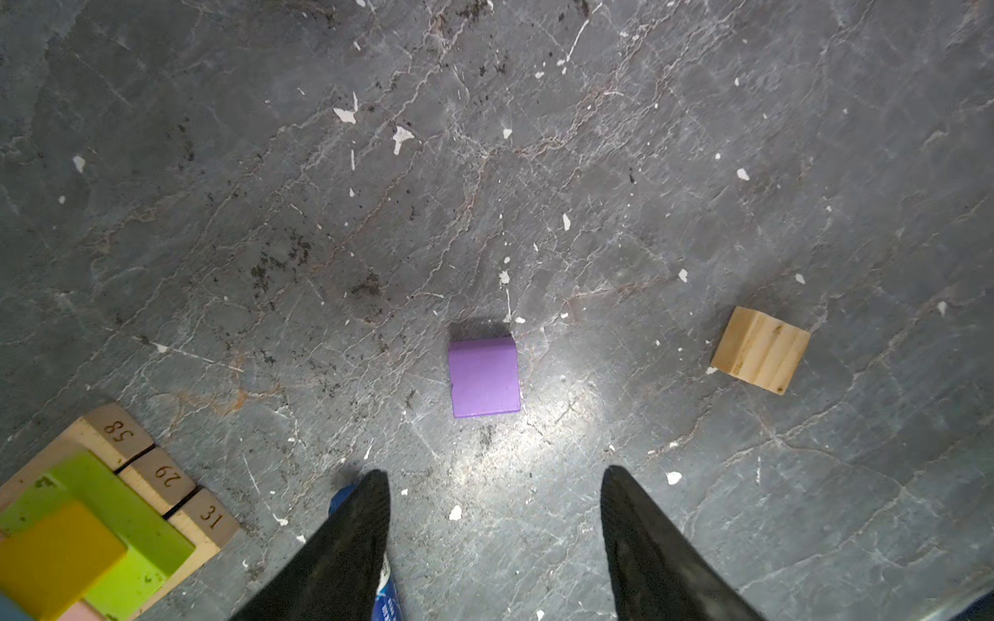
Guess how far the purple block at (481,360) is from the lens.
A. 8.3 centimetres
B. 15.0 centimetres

B. 15.0 centimetres

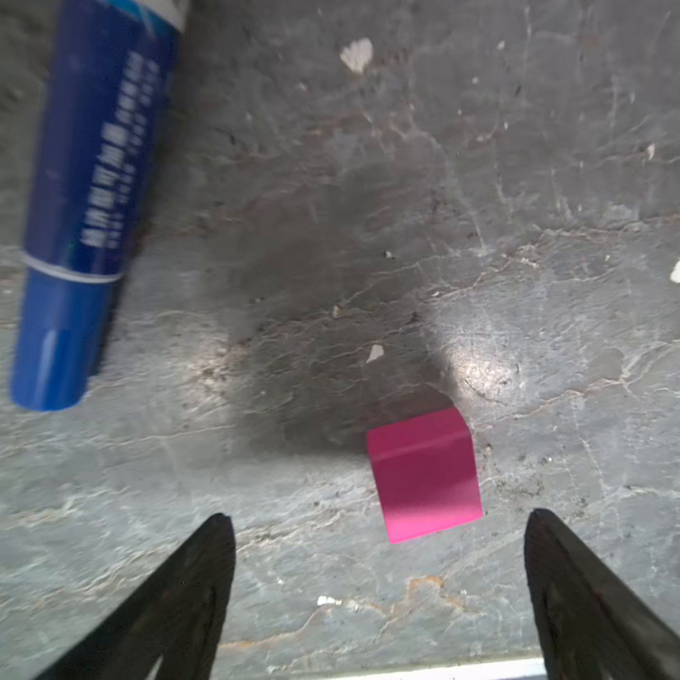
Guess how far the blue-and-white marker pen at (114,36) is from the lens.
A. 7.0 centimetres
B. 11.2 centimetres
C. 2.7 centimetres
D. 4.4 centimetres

A. 7.0 centimetres

